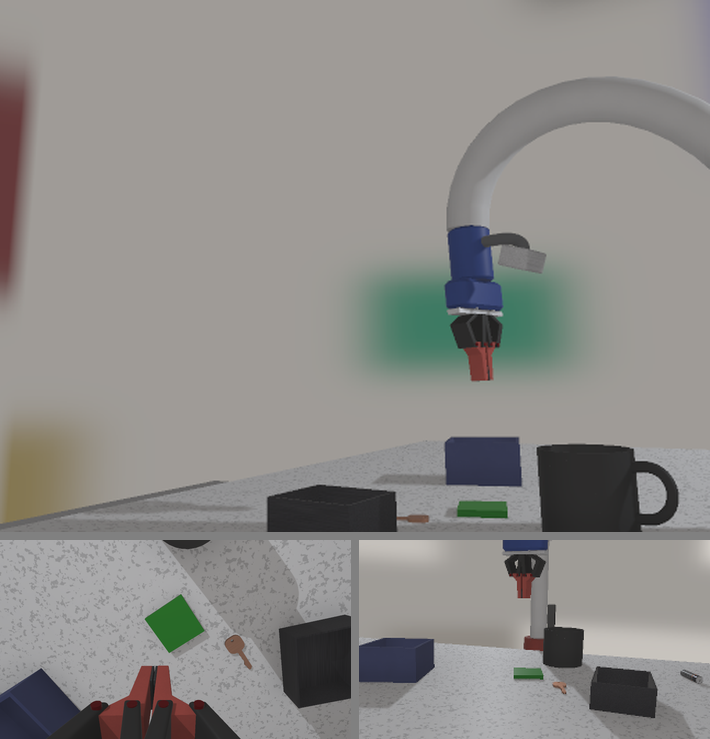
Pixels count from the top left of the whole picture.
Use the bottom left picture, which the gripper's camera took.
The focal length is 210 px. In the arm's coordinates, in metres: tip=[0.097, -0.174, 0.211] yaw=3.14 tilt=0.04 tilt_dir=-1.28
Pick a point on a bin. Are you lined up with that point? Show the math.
Bin: at (37, 705)
Going straight down, the gripper lands at: (164, 625)
Offset right in the image ≈ -0.151 m
Offset up in the image ≈ -0.088 m
Image right, in the arm's axes = (cos(yaw), sin(yaw)) = (cos(3.14), sin(3.14)) = (-1.000, 0.002)
Image up, in the arm's axes = (-sin(yaw), cos(yaw)) = (-0.002, -1.000)
Move = offset right × image right + offset up × image up = -0.151 × (-1.000, 0.002) + (-0.088) × (-0.002, -1.000) = (0.151, 0.088) m
New position = tip + move = (0.097, -0.174) + (0.151, 0.088) = (0.248, -0.086) m
Distance to move = √(0.151² + 0.088²) = 0.175 m
Lined up (within 0.02 m)? 0.175 ≥ 0.02, so no
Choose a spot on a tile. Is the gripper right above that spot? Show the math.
Tile: at (174, 623)
Going straight down, the gripper lands at: (164, 625)
Offset right in the image ≈ 0.012 m
Offset up in the image ≈ 0.002 m
Image right, in the arm's axes = (cos(yaw), sin(yaw)) = (cos(3.14), sin(3.14)) = (-1.000, 0.002)
Image up, in the arm's axes = (-sin(yaw), cos(yaw)) = (-0.002, -1.000)
Move = offset right × image right + offset up × image up = 0.012 × (-1.000, 0.002) + 0.002 × (-0.002, -1.000) = (-0.012, -0.002) m
New position = tip + move = (0.097, -0.174) + (-0.012, -0.002) = (0.085, -0.176) m
Distance to move = √((-0.012)² + (-0.002)²) = 0.012 m
Lined up (within 0.02 m)? 0.012 < 0.02, so yes
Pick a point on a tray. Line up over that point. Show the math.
Tray: at (317, 661)
Going straight down, the gripper lands at: (164, 625)
Offset right in the image ≈ 0.202 m
Offset up in the image ≈ -0.050 m
Image right, in the arm's axes = (cos(yaw), sin(yaw)) = (cos(3.14), sin(3.14)) = (-1.000, 0.002)
Image up, in the arm's axes = (-sin(yaw), cos(yaw)) = (-0.002, -1.000)
Move = offset right × image right + offset up × image up = 0.202 × (-1.000, 0.002) + (-0.050) × (-0.002, -1.000) = (-0.202, 0.050) m
New position = tip + move = (0.097, -0.174) + (-0.202, 0.050) = (-0.105, -0.124) m
Distance to move = √((-0.202)² + 0.050²) = 0.208 m
Lined up before moving (within 0.02 m)? 0.208 ≥ 0.02, so no
